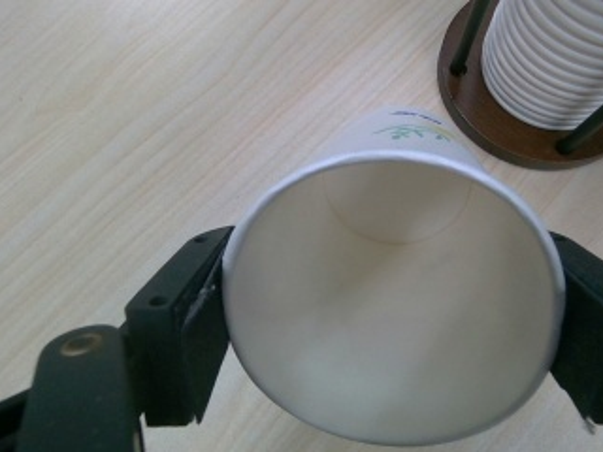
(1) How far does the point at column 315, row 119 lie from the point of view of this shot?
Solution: 0.209 m
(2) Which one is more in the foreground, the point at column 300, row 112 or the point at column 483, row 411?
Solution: the point at column 483, row 411
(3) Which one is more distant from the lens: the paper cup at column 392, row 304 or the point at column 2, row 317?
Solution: the point at column 2, row 317
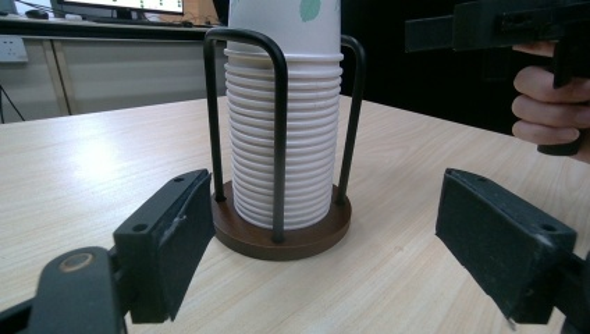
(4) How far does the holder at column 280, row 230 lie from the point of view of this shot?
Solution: 0.186 m
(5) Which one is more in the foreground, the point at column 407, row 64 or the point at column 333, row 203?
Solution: the point at column 333, row 203
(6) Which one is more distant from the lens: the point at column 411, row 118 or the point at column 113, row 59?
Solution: the point at column 113, row 59
